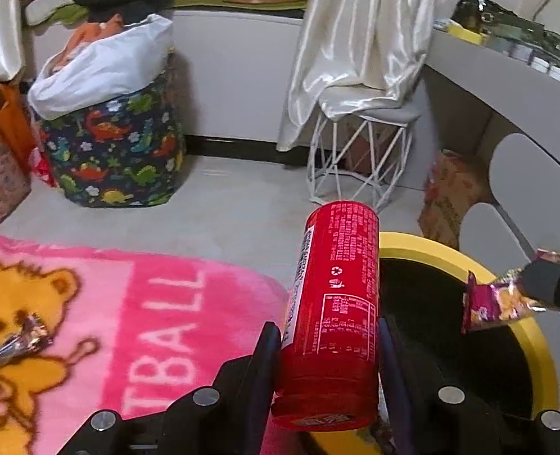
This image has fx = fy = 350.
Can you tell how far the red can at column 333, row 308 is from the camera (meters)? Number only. 0.106
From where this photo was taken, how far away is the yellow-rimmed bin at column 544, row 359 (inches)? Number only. 9.7
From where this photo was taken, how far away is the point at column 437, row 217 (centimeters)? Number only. 114.7
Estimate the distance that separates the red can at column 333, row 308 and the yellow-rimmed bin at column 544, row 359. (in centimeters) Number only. 29.6
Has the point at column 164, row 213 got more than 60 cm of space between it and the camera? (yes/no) yes
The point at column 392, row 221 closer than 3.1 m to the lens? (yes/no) yes
